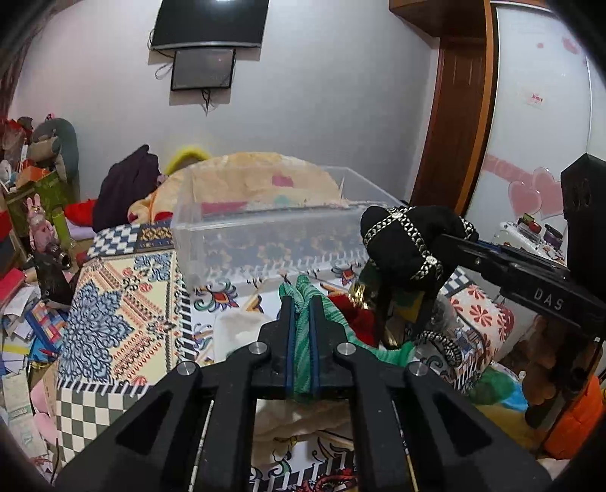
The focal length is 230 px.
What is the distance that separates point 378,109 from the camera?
173.9 cm

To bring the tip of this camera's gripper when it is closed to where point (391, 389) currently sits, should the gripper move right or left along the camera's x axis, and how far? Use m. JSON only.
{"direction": "right", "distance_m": 0.029}

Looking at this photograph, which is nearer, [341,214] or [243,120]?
[341,214]

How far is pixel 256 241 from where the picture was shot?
0.208 meters

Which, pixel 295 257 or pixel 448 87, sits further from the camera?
pixel 448 87

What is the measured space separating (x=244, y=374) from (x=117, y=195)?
889 mm

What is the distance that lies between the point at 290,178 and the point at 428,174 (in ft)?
7.373

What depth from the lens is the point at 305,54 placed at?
127.7 cm

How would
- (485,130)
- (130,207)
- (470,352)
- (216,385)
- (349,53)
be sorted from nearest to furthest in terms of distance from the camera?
(216,385), (470,352), (130,207), (485,130), (349,53)

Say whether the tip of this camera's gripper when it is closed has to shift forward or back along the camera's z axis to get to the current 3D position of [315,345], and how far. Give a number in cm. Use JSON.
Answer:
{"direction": "back", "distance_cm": 4.8}

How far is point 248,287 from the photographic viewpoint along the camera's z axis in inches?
9.05

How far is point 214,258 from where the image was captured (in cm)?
20.3

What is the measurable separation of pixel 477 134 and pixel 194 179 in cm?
147.6

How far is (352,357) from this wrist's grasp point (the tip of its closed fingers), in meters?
0.061

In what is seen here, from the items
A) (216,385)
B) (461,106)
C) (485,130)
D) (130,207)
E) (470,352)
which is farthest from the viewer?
(461,106)

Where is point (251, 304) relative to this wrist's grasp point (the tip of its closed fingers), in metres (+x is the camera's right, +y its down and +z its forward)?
(-0.049, 0.022, 0.082)

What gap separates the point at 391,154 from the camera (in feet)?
6.791

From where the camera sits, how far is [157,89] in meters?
1.038

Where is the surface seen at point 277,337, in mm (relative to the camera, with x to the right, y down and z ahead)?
(-10, 37, 87)

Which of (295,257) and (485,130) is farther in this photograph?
(485,130)

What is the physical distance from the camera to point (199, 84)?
1.094m

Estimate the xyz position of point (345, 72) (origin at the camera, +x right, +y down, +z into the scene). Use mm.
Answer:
(329, -1356, 1454)

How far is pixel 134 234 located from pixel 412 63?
252.7 centimetres

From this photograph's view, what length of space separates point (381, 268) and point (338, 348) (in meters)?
0.108

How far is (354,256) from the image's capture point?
10.76 inches

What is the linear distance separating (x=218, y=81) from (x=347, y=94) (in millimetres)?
1003

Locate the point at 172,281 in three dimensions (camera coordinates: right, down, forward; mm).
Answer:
(-141, 40, 221)
